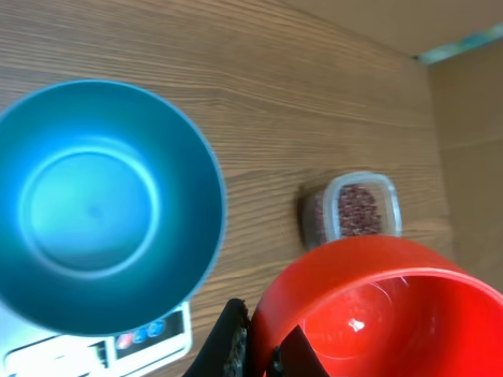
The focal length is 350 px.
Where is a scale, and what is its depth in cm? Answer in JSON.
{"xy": [42, 358], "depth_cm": 25.7}
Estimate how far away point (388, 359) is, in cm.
12.6
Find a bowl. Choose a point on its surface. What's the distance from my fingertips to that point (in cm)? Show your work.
Where the fingertips would meet: at (260, 317), depth ≈ 9.5 cm
Bowl: at (92, 197), depth ≈ 27.8 cm
Ahead = object depth − fingertip depth = 27.8 − 9.5 = 18.3 cm
Right of the fingertips ≈ -13.6 cm
Down from the fingertips ≈ -3.1 cm
Total distance = √(ahead² + right² + down²) = √(18.3² + (-13.6)² + (-3.1)²) = 23.0 cm
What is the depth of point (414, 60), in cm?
80.5
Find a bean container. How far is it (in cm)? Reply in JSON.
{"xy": [330, 211], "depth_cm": 42.6}
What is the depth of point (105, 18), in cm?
33.7
